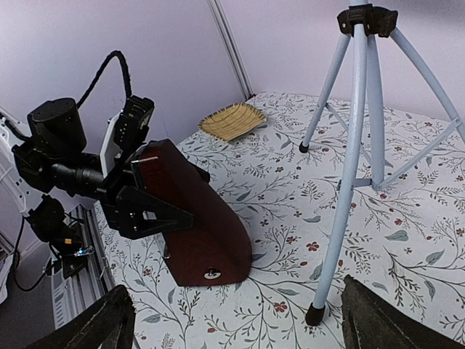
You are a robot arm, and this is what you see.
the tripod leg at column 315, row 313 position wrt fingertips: Right 86mm / down 142mm / forward 77mm
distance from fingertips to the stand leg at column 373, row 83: 250mm
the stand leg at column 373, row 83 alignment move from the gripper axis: Right 151mm / up 77mm
